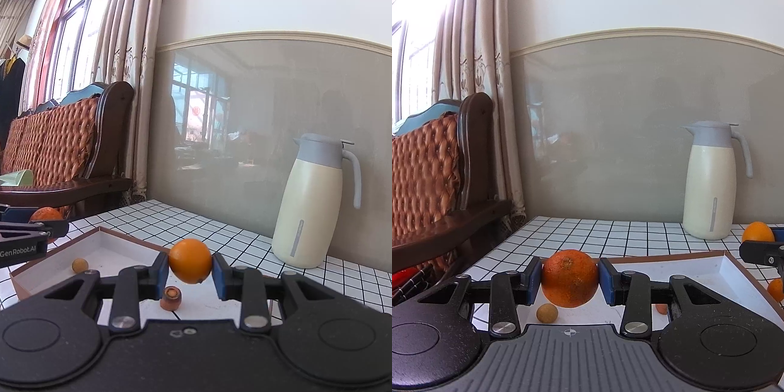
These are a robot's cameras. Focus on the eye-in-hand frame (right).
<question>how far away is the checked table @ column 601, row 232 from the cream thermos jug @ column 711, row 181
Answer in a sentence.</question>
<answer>The actual distance between the cream thermos jug @ column 711, row 181 and the checked table @ column 601, row 232 is close to 29.7 centimeters.</answer>
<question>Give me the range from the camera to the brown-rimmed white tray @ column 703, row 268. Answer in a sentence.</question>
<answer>In camera coordinates, the brown-rimmed white tray @ column 703, row 268 has a depth of 34.1 centimeters.</answer>
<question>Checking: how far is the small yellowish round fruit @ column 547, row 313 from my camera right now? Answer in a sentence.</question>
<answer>The estimated depth of the small yellowish round fruit @ column 547, row 313 from the camera is 25.4 centimeters.</answer>
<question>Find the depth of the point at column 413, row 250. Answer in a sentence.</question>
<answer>The estimated depth of the point at column 413, row 250 from the camera is 31.4 centimeters.</answer>
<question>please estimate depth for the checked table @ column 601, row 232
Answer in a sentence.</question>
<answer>The checked table @ column 601, row 232 is at a depth of 56.4 centimeters.</answer>
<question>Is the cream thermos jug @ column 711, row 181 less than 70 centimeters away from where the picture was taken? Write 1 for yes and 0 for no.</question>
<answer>1</answer>
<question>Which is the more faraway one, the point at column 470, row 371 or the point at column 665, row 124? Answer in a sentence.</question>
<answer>Out of the point at column 470, row 371 and the point at column 665, row 124, the one further from the camera is the point at column 665, row 124.</answer>
